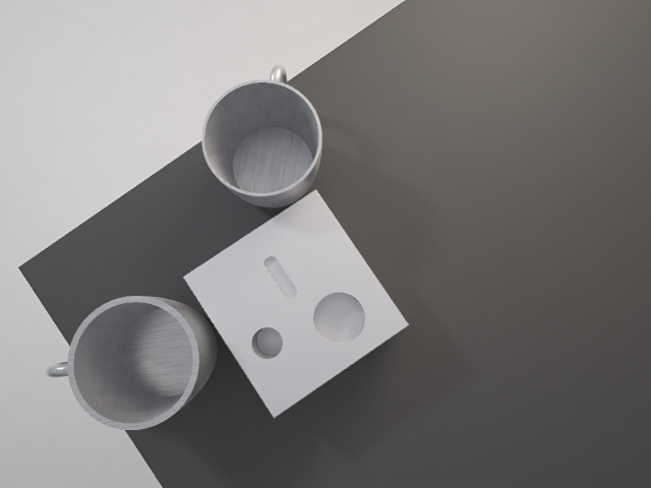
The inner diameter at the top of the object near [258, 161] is 8.8 cm.
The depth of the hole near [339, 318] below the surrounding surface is 1.9 cm.
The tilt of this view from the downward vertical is 7 deg.
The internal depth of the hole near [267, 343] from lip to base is 3.4 cm.
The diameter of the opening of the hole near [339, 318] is 4.1 cm.
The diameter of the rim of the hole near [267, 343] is 2.5 cm.
